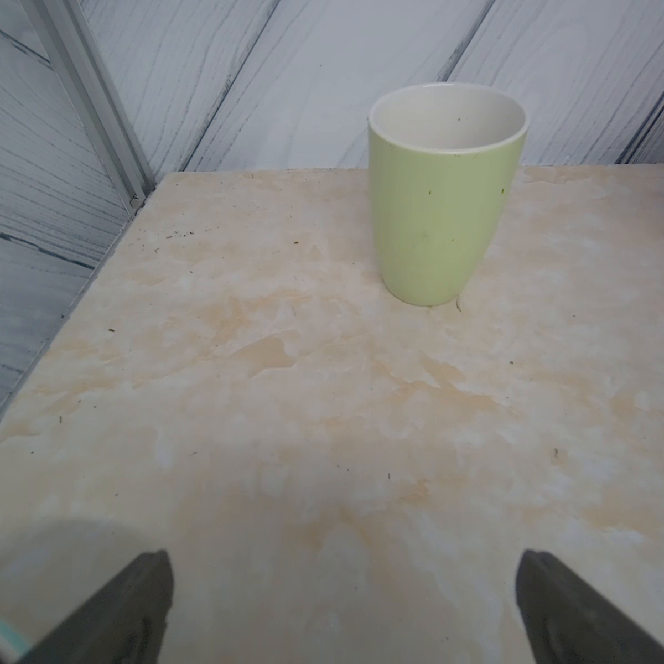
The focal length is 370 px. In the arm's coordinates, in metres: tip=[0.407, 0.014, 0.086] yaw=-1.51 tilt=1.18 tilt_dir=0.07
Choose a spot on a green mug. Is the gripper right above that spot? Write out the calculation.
Green mug: at (447, 132)
Spot straight below the gripper: (338, 603)
Error right in the image ≈ 0.070 m
Error up in the image ≈ 0.204 m
Image right, in the arm's axes = (cos(yaw), sin(yaw)) = (cos(-1.51), sin(-1.51)) = (0.061, -0.998)
Image up, in the arm's axes = (-sin(yaw), cos(yaw)) = (0.998, 0.061)
Move = error right * image right + error up * image up = 0.070 * (0.061, -0.998) + 0.204 * (0.998, 0.061) = (0.208, -0.057) m
Target = tip + move = (0.407, 0.014) + (0.208, -0.057) = (0.615, -0.043) m
Length of the move = sqrt(0.208^2 + (-0.057)^2) = 0.216 m
Lined up (within 0.02 m)? 0.216 >= 0.02, so no
